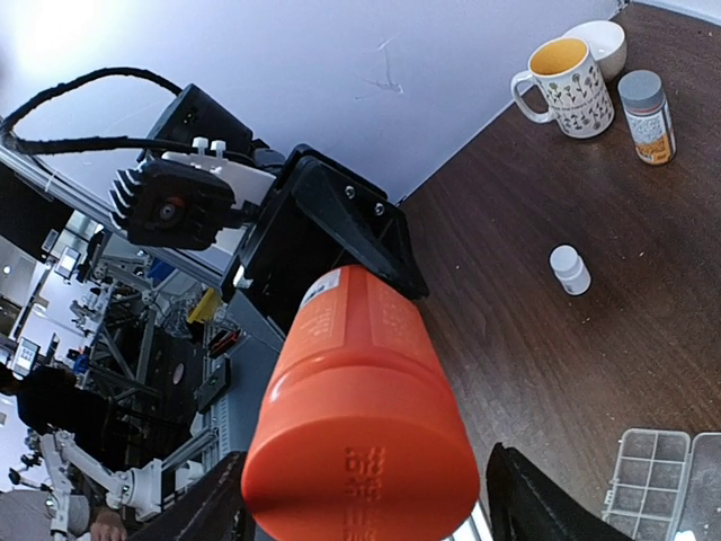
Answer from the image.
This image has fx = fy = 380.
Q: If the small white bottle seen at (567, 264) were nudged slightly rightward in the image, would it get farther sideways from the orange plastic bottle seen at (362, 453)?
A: Yes
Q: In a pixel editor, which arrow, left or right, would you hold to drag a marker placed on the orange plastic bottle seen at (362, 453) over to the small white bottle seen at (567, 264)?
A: Right
